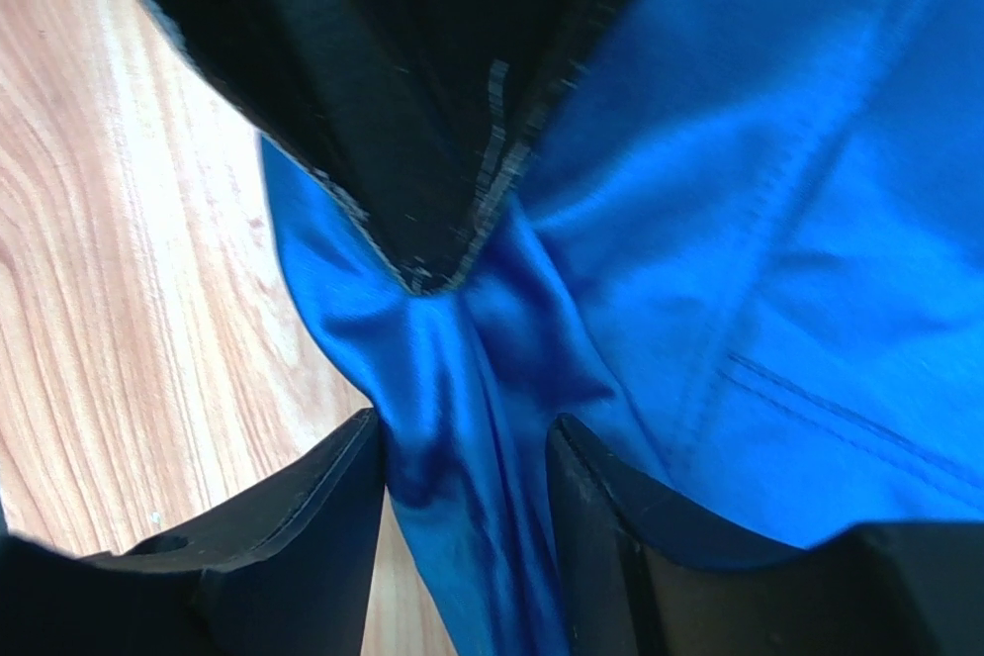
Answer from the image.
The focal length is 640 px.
1. How far does the arm still need to advance before the fingertips are even with the napkin at (810, 267), in m? Return JSON.
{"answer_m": 0.030}
2. The napkin at (810, 267), left of the hand or right of it? Return JSON.
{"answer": "right"}
